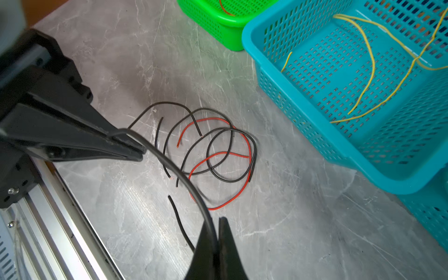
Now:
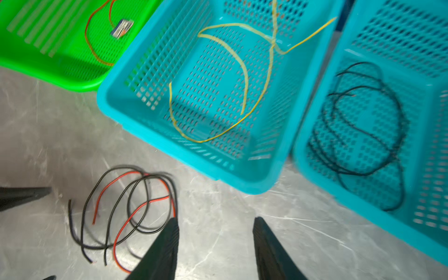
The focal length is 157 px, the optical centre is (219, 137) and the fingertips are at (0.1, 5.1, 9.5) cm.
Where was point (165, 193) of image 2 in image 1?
[245, 153]
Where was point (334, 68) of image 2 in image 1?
out of view
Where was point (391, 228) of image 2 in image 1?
out of view
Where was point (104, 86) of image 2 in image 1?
[252, 25]
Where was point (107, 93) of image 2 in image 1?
[252, 33]
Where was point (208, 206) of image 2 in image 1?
[283, 185]
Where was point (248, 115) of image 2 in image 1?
[355, 118]
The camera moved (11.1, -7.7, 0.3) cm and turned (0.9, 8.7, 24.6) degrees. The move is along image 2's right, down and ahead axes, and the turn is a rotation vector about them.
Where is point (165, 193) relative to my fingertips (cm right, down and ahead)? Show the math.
Same point in image 1: (245, 153)
Lens distortion: small
Without the rotation = (245, 153) rotated by (-0.9, -8.7, -24.6) degrees = (226, 148)
Disparity in x = 226 - 165 = 61 px
Pixels from centre = 226 - 219 = 7 px
Depth = (focal length * move right - pixels from centre * move ahead) / disparity = (157 * 11.1 - 7 * 0.3) / 61 = (1742.7 - 2.1) / 61 = 1740.6 / 61 = 28.5 cm
Right of the camera ~ -9.8 cm
Down from the camera ~ 9.6 cm
Offset = (right, down, depth) - fingertips = (-9.8, 9.6, 28.5) - (0.1, 5.1, 9.5) = (-9.9, 4.5, 19.0) cm
Between the fingers? no
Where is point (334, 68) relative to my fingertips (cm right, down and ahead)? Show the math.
Same point in image 1: out of view, so can't triangulate
Depth ~ 21.9 cm
Right of the camera ~ 16.1 cm
Down from the camera ~ -9.0 cm
Offset = (right, down, depth) - fingertips = (16.1, -9.0, 21.9) - (0.1, 5.1, 9.5) = (16.0, -14.1, 12.4) cm
Between the fingers? no
